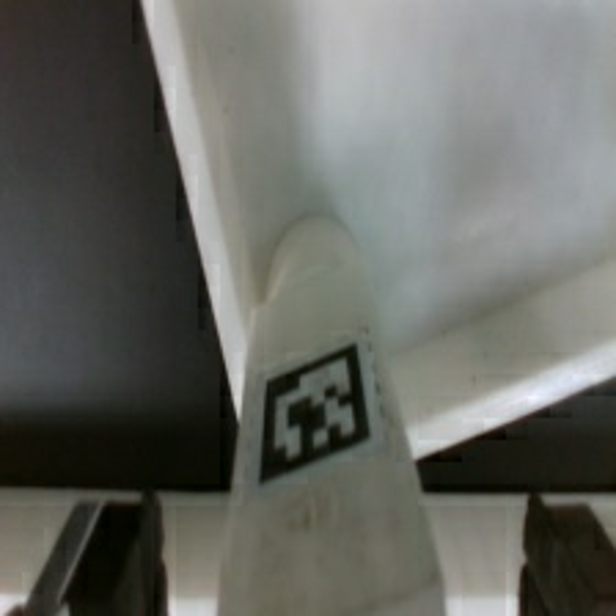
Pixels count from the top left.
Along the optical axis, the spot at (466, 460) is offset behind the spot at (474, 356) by 28 mm.
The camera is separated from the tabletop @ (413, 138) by 136 mm.
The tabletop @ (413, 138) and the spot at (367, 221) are 20 mm apart.
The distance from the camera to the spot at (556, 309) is 142 mm.
